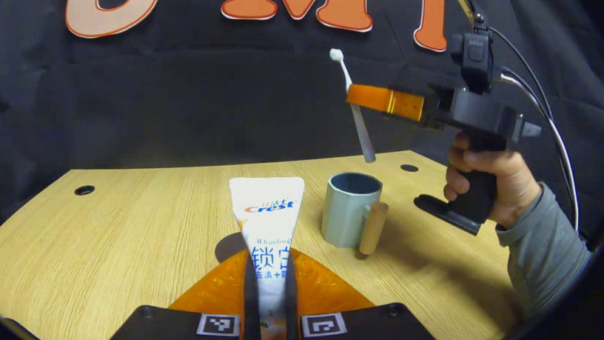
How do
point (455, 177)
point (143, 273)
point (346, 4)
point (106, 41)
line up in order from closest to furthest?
point (455, 177), point (143, 273), point (106, 41), point (346, 4)

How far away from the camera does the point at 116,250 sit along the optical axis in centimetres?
26.7

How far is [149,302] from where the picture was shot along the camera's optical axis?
0.200m

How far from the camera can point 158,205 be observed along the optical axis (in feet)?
1.343

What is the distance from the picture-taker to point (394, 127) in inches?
28.10

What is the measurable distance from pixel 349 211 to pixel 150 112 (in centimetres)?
47.6

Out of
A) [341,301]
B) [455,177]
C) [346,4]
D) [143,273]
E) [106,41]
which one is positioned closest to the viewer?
[341,301]

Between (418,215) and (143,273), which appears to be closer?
(143,273)

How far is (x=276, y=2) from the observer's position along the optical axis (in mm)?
386

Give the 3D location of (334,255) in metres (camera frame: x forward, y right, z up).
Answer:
(0.334, 0.052, -0.146)

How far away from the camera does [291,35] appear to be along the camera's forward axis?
0.450 m

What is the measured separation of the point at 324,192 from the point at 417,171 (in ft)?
1.081

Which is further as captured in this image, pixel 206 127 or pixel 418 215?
pixel 206 127

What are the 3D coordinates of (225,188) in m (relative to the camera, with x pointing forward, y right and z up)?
(0.514, -0.171, -0.050)

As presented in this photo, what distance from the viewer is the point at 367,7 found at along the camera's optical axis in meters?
0.454

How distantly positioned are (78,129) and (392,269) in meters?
0.740

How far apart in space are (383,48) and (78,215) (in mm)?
860

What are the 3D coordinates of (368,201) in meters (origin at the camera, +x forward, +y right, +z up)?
(0.320, 0.094, -0.051)

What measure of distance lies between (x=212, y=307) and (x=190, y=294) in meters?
0.015

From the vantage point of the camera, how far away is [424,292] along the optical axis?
0.829 feet

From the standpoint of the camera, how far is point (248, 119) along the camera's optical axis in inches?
21.38

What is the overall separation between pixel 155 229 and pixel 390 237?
40.1 cm
